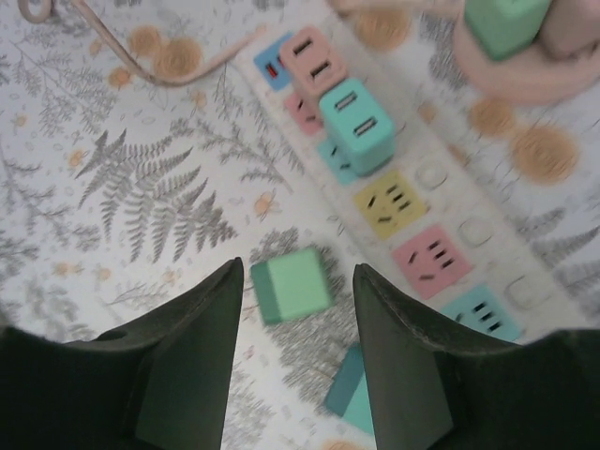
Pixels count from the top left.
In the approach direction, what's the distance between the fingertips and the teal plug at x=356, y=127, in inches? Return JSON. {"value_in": 3.2}
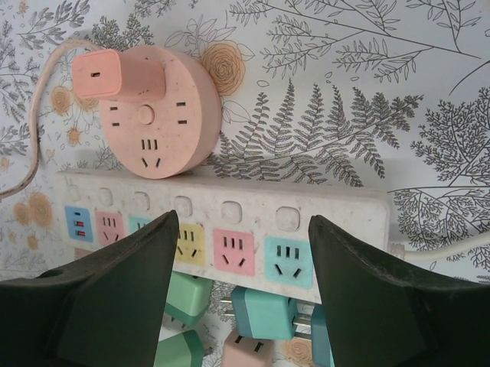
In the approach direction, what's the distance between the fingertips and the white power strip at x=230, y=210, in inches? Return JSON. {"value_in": 1.6}
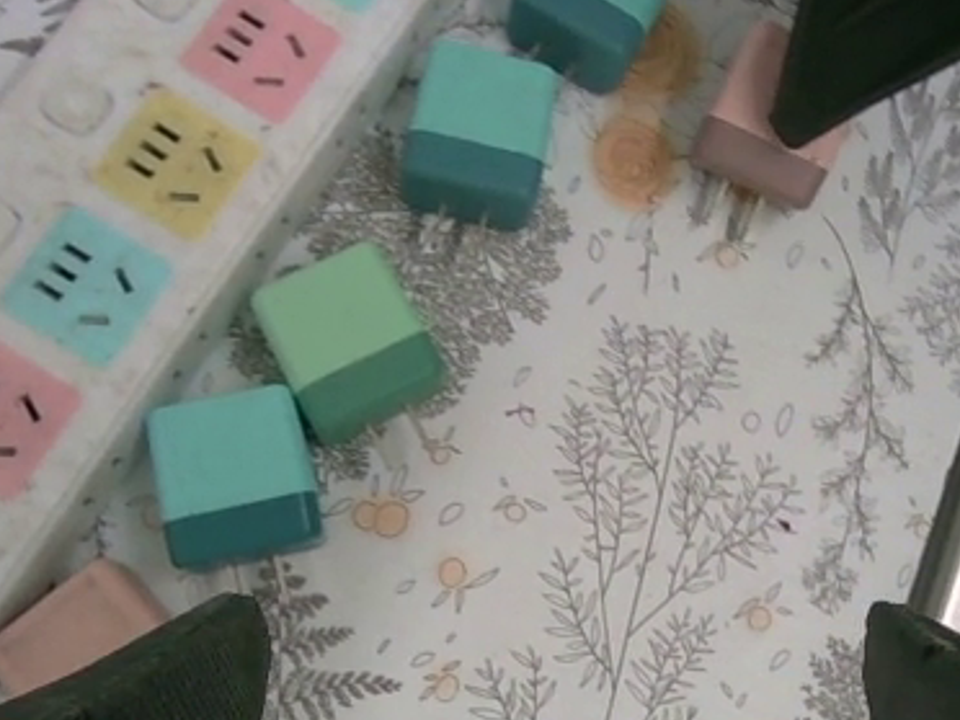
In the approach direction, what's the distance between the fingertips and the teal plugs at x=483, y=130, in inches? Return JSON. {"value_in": 7.5}
